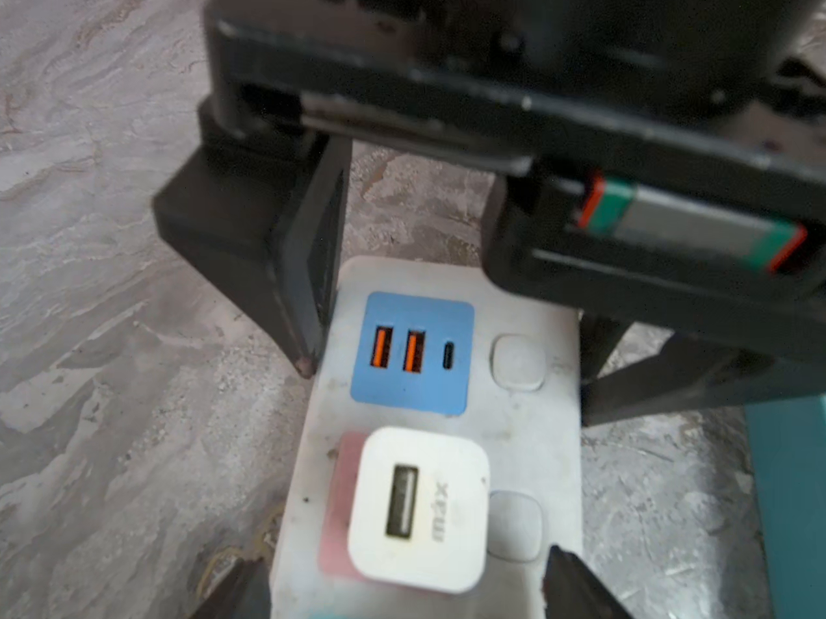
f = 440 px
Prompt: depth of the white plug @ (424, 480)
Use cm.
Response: 9.1 cm

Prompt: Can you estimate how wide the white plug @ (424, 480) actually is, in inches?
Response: 1.1 in

